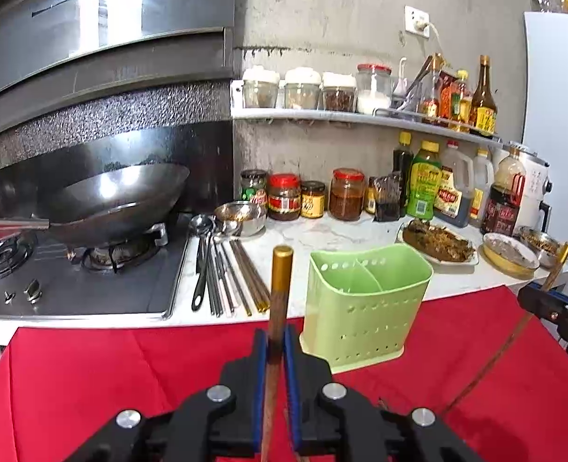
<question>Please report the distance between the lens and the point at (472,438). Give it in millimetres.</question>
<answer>219 millimetres.</answer>
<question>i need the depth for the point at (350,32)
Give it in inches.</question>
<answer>24.8 inches.</answer>
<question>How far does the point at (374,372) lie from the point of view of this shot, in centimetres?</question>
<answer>32.6 centimetres.</answer>
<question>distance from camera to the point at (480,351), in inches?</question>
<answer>13.5 inches.</answer>
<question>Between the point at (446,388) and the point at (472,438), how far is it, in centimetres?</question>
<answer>8.2 centimetres.</answer>
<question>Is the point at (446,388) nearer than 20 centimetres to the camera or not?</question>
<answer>No.</answer>
